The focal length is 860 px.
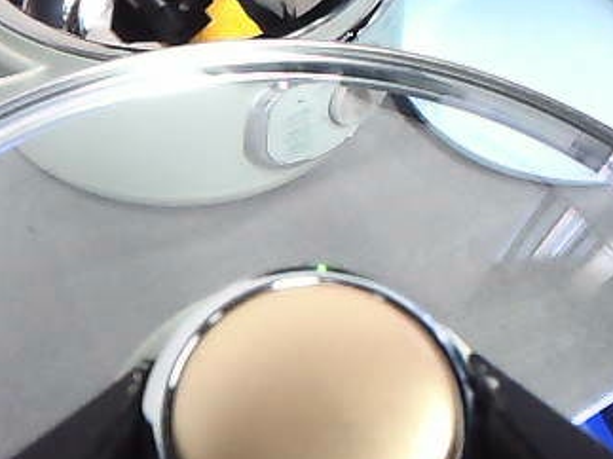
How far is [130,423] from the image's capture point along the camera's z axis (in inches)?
4.25

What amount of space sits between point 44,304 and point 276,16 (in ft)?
0.71

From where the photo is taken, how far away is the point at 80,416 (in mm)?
110

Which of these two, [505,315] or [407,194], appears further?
[407,194]

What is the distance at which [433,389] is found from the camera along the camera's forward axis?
0.10m

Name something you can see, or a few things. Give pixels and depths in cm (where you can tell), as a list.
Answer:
- glass lid [54, 249]
- plate [564, 40]: 56.9 cm

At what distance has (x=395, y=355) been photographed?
0.340ft

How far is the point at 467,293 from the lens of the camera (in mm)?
479

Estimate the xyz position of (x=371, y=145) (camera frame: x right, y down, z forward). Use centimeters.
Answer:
(4.0, -5.2, 52.8)

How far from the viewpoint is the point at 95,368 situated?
0.45 meters

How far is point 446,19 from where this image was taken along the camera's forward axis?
0.57m

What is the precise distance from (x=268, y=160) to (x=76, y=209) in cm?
12.4

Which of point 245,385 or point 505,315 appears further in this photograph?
point 505,315

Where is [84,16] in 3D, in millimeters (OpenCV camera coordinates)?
(-134, -129, 519)

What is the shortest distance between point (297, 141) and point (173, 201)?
0.08 meters

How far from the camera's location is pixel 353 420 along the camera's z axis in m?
0.10

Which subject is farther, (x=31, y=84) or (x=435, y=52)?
(x=435, y=52)

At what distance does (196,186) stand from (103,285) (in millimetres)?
76
